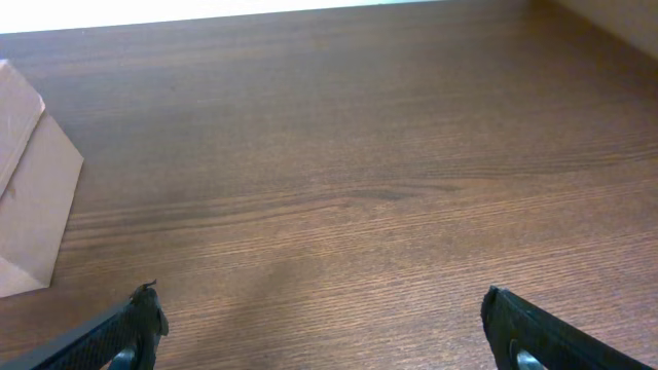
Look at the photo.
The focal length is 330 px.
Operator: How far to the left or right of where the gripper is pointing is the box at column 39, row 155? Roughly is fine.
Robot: 9 in left or so.
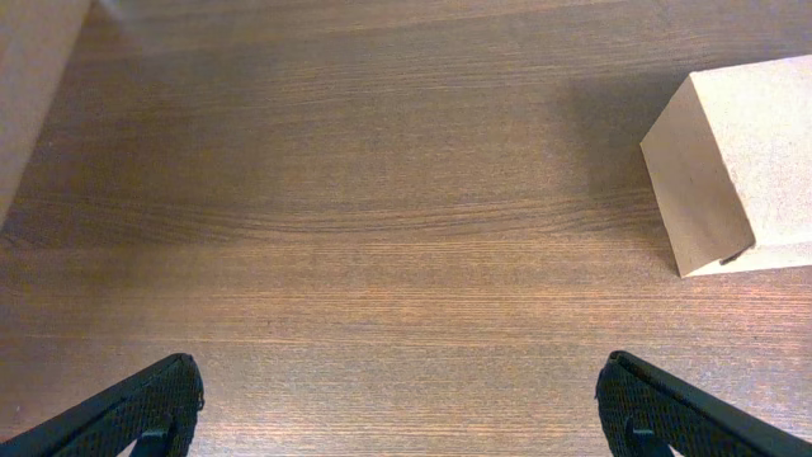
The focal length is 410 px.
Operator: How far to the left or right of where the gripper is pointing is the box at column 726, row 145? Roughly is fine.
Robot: 8 in right or so.
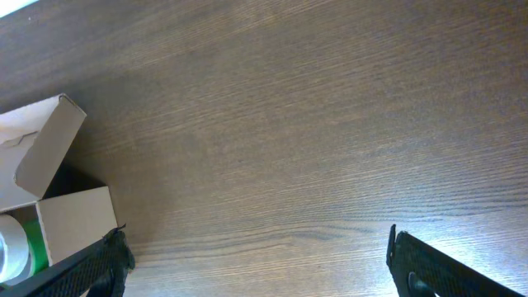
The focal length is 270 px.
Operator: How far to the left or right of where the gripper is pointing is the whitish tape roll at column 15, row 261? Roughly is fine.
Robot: 13 in left or so.
